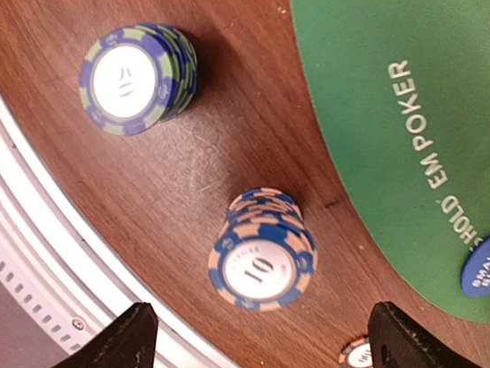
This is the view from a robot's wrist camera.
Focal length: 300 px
Would the blue disc @ (487,269) remain out ahead of the end effector after it moves 12 centimetres forward? Write 1 for yes and 0 for no.
Answer: 0
Do we move right or left to line up with the blue disc @ (487,269)?
Answer: Right.
